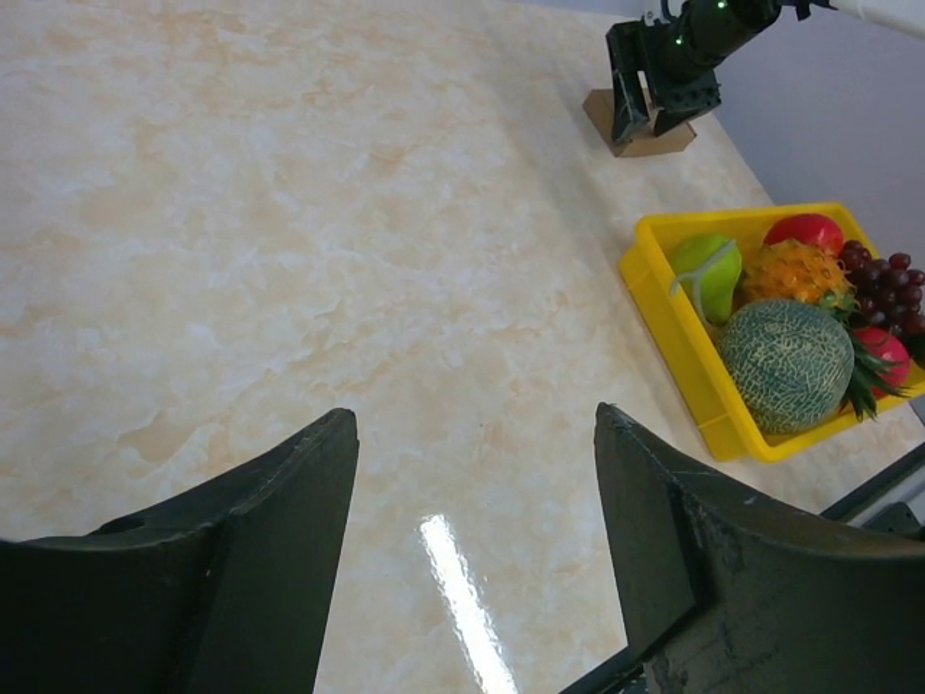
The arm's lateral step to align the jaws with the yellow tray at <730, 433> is 8.8 inches to the right.
